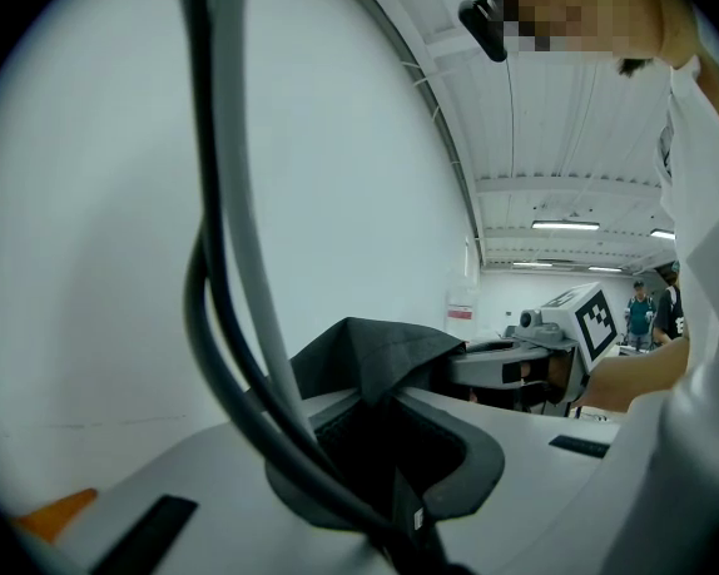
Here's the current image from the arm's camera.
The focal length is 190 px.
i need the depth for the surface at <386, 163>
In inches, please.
26.3 inches.
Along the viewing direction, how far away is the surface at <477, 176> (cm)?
198.8 centimetres.
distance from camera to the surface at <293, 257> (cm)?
37.9 centimetres.
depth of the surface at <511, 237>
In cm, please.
319.8 centimetres.
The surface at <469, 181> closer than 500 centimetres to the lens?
Yes.
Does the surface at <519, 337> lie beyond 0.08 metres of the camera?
Yes.
